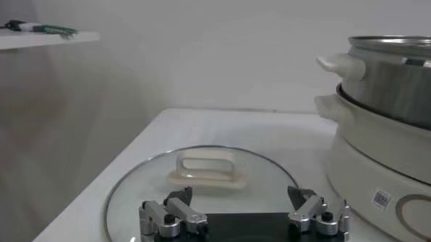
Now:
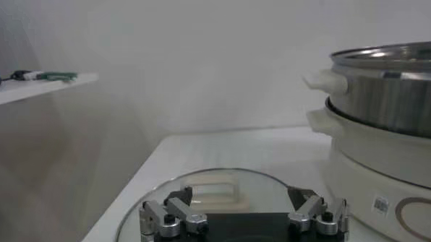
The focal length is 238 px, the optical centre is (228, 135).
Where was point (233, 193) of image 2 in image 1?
[231, 171]
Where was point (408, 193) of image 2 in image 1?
[411, 190]
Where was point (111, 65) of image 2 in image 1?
[114, 27]
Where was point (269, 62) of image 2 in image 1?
[280, 42]
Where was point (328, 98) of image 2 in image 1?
[340, 85]
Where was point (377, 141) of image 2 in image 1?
[388, 133]
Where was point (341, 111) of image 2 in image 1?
[353, 99]
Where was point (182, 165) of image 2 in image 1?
[179, 138]
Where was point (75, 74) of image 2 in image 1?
[75, 31]
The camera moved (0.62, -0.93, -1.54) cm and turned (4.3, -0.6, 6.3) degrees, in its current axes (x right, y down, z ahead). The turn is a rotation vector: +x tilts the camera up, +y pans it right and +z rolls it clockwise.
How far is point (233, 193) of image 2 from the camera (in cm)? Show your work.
In image 1: (231, 171)
Lens distortion: small
With the camera's turn undone = (231, 171) rotated by (-4.3, 0.6, -6.3) degrees = (239, 189)
Shift in x = 239 - 233 = 6 px, too small to triangulate
Depth ≈ 34.0 cm
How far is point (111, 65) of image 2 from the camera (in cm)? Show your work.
In image 1: (114, 27)
Lens distortion: small
With the camera's turn undone = (114, 27) rotated by (-4.3, 0.6, -6.3) degrees = (110, 61)
Shift in y = 61 - 65 = -4 px, too small to triangulate
Depth ≈ 66.6 cm
